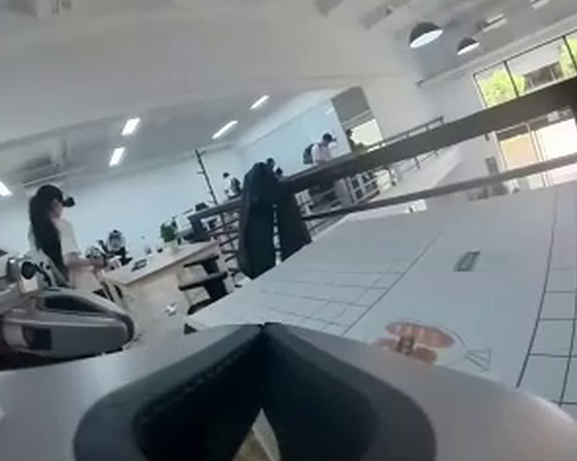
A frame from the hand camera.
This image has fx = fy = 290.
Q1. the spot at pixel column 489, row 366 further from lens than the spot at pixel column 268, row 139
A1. No

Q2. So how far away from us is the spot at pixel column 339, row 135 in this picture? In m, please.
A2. 4.60

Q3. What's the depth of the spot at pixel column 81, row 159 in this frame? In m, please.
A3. 4.06

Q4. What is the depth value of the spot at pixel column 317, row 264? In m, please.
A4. 0.96

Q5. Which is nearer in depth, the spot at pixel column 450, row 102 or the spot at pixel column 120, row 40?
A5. spot at pixel column 120, row 40

